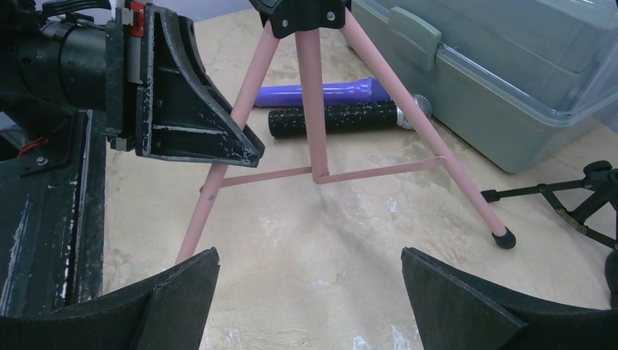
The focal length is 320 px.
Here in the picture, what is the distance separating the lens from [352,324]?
32.0 cm

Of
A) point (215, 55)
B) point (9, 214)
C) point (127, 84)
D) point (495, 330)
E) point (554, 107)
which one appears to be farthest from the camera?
point (215, 55)

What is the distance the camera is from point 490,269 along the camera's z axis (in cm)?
34.2

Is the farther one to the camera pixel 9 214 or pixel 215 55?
pixel 215 55

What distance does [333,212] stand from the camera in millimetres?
400

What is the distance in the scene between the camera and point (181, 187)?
443 mm

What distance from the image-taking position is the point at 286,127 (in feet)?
1.511

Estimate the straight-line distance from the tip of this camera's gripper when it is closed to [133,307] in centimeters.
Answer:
8.2

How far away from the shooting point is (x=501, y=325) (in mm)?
70

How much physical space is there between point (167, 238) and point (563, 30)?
0.478 meters

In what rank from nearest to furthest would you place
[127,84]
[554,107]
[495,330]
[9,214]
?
[495,330], [127,84], [554,107], [9,214]

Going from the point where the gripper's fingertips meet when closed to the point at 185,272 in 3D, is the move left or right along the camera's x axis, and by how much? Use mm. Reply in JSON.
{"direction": "left", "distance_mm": 41}

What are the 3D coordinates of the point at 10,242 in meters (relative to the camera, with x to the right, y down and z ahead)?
(-0.387, 0.081, 0.399)

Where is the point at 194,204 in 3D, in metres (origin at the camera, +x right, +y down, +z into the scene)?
(-0.161, 0.035, 0.424)

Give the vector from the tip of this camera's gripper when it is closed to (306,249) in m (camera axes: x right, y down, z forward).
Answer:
(-0.007, 0.048, 0.227)

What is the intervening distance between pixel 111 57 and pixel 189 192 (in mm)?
266

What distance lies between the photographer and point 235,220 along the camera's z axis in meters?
0.404

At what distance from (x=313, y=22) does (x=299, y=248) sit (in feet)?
0.806

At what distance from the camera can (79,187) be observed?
45.7cm

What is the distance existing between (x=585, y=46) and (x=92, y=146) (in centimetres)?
65.1

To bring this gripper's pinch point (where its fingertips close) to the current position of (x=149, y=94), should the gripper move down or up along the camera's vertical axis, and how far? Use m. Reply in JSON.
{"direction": "up", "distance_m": 0.092}

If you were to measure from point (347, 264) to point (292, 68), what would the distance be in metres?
0.391

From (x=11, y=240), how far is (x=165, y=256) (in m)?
0.208

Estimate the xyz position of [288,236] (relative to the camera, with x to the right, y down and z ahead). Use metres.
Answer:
(-0.032, 0.070, 0.385)

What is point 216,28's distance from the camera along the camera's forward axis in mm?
706

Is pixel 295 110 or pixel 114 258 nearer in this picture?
pixel 114 258

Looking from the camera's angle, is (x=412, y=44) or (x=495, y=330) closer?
(x=495, y=330)
